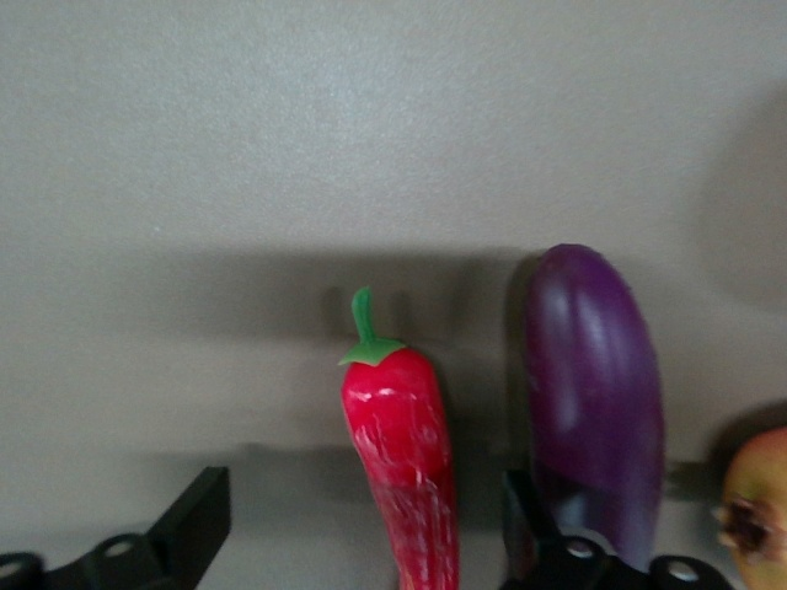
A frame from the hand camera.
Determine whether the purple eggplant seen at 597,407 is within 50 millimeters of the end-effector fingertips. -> no
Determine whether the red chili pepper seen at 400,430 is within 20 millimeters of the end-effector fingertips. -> no
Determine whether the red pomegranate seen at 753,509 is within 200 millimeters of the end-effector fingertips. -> yes
